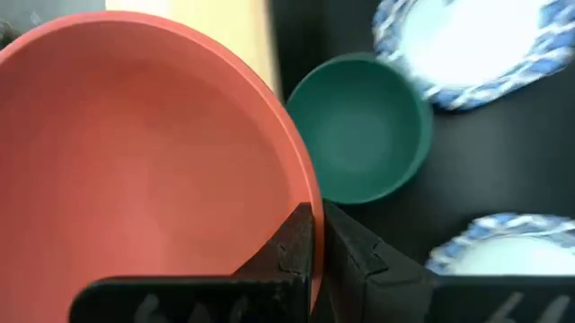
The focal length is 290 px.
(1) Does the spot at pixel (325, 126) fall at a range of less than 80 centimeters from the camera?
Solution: Yes
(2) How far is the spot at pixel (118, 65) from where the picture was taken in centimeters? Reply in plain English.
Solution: 12.3 centimeters or so.
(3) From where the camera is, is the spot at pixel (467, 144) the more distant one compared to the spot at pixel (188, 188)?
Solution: Yes
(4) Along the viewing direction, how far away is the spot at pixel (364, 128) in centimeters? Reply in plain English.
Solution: The spot at pixel (364, 128) sits about 34.8 centimeters away.
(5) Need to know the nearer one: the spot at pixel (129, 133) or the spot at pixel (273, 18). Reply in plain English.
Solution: The spot at pixel (129, 133), it seems.
